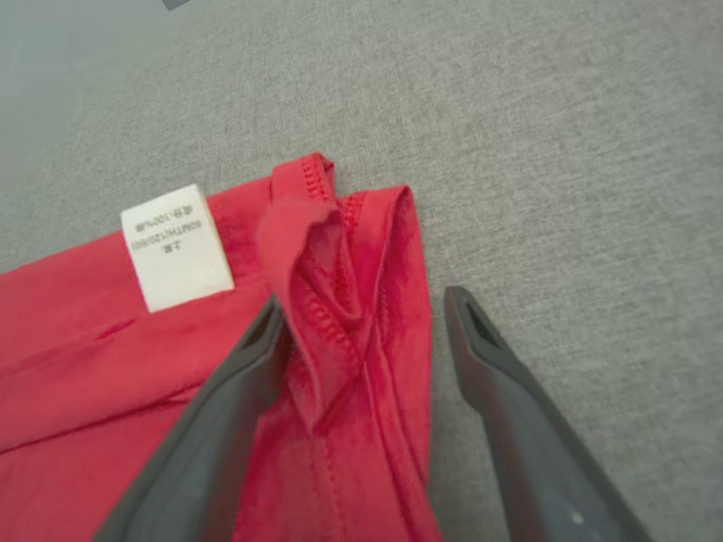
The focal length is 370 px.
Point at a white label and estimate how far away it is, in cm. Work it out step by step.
Position in the image: (178, 246)
Edges: (159, 196), (192, 299)
Apparent size = sqrt((192 - 159)^2 + (299 - 196)^2) = 108 px
Actual size: about 3.4 cm
Depth = focal length * actual size / apparent size = 370 * 3.4 / 108 = 11.6 cm
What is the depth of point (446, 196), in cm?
11.5
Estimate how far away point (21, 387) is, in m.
0.125
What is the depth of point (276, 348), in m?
0.087
